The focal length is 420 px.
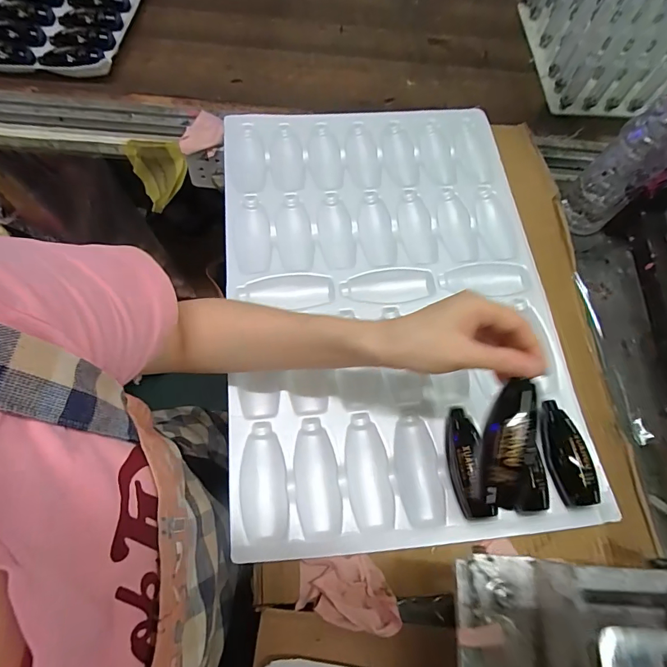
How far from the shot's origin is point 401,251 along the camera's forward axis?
507 millimetres

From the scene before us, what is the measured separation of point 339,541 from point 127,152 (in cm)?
66.1

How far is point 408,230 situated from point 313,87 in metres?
0.366

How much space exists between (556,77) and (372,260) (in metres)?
0.532

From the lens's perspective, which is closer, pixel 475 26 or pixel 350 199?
pixel 350 199

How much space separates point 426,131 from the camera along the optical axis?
1.913 ft

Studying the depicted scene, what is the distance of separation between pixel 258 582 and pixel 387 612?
12.2cm

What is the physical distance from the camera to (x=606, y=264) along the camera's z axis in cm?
56.8

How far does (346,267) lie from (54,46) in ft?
2.119

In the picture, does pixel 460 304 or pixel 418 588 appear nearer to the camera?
pixel 460 304

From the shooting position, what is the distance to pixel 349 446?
1.396ft

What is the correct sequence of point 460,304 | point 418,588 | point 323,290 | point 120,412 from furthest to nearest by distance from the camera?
point 323,290 → point 418,588 → point 460,304 → point 120,412

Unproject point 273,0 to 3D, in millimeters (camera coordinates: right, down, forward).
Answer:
(-113, -620, 775)

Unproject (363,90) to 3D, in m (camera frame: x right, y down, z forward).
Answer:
(0.050, -0.415, 0.716)

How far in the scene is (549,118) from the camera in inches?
28.45

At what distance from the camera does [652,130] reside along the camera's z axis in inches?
17.65

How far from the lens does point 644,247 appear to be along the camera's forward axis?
517 millimetres

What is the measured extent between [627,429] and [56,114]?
908 millimetres

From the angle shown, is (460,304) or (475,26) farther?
(475,26)

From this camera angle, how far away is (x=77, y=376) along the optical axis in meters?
0.208

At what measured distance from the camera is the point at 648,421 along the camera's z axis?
1.575 ft

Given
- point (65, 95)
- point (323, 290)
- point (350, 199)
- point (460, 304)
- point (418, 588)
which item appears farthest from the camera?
point (65, 95)

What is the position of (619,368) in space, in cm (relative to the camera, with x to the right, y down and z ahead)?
(34.0, 4.2, 51.2)
